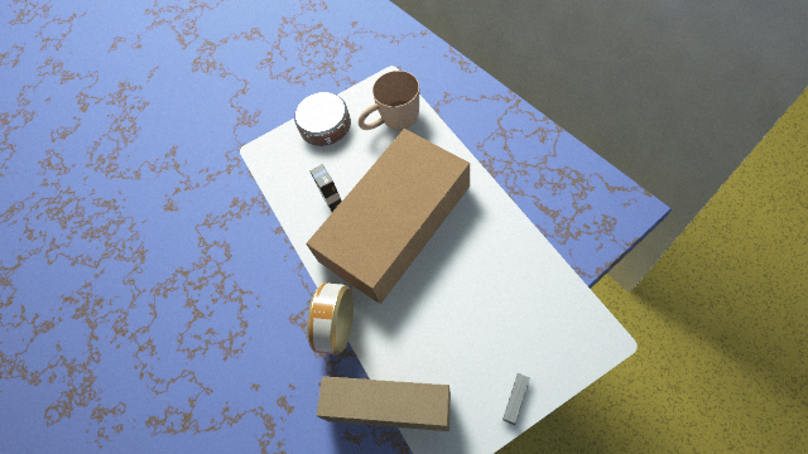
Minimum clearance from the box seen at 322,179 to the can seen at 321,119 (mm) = 86
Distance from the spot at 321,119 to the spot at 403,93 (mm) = 137
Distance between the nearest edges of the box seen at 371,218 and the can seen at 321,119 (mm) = 103
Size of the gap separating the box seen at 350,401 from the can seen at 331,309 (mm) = 29
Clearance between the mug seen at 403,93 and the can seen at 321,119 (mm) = 26
